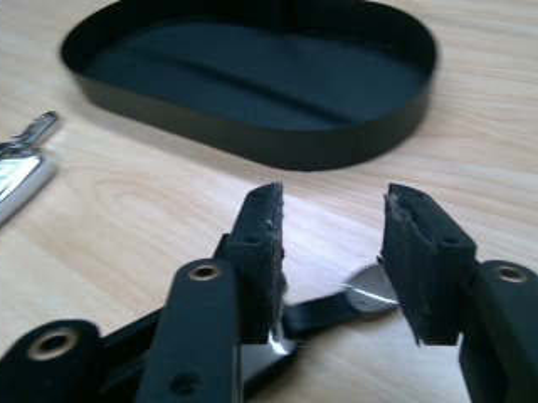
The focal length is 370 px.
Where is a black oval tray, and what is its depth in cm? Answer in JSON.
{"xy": [283, 79], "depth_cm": 27.0}
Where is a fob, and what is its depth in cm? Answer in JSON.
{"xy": [17, 170], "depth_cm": 21.3}
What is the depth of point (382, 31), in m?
0.276
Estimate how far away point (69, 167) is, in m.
0.234
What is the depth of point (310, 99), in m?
0.250
